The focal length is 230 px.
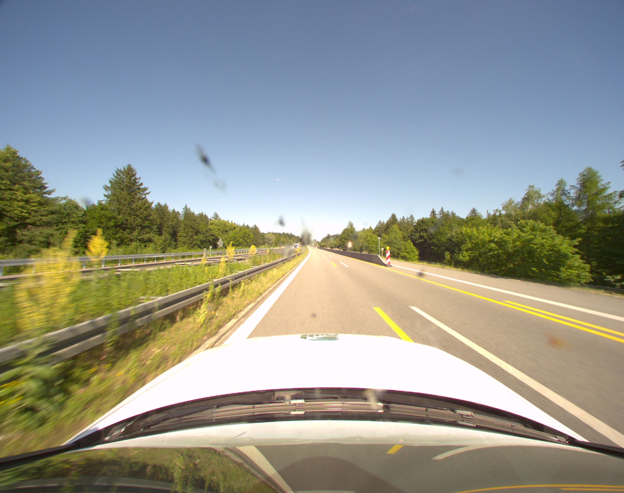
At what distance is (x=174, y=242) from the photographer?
47.6 meters

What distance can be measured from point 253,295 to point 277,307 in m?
0.97

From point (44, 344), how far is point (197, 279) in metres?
3.21

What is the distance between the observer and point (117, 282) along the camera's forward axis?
3639 millimetres

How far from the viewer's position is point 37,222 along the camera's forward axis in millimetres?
29826

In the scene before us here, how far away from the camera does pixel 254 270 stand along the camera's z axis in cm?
891

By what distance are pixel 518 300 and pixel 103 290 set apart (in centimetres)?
907

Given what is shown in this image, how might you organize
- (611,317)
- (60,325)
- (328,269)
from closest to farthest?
(60,325) < (611,317) < (328,269)

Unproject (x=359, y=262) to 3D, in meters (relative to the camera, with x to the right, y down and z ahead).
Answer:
(3.97, 1.61, 21.36)

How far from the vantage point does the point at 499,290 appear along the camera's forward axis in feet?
25.1

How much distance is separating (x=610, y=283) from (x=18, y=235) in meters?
66.2

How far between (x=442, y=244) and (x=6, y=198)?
7274 centimetres

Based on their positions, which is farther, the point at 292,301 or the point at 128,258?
the point at 128,258

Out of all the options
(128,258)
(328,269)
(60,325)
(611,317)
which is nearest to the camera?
(60,325)

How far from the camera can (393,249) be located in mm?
39312

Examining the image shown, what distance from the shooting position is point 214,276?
5.70 meters

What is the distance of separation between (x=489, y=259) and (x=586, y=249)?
20893 millimetres

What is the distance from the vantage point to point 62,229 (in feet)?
107

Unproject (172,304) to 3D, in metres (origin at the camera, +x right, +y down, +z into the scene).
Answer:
(-2.38, 0.97, 3.87)

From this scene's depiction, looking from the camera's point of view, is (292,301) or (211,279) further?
(292,301)

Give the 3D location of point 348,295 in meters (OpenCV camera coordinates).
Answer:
(1.01, 1.55, 7.34)

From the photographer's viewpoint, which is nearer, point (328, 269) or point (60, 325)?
point (60, 325)

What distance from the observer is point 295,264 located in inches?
711
